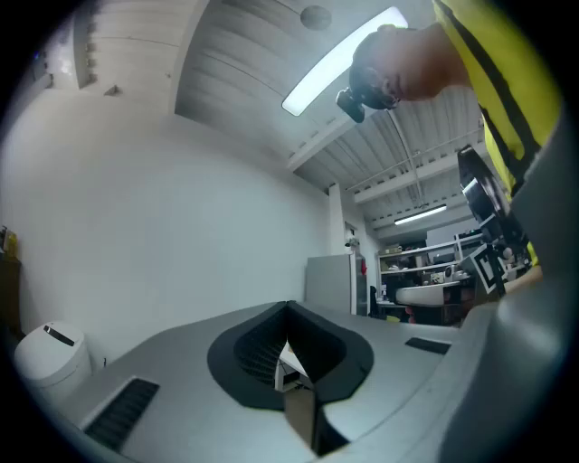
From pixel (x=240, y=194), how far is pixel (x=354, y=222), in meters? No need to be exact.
1.96 meters
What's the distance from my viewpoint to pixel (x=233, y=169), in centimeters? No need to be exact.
135 centimeters
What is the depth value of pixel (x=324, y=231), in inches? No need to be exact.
82 inches
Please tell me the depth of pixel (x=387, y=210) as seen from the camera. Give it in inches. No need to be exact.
122 inches
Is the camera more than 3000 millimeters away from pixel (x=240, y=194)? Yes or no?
no
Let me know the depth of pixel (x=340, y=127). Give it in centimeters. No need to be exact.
121 centimeters
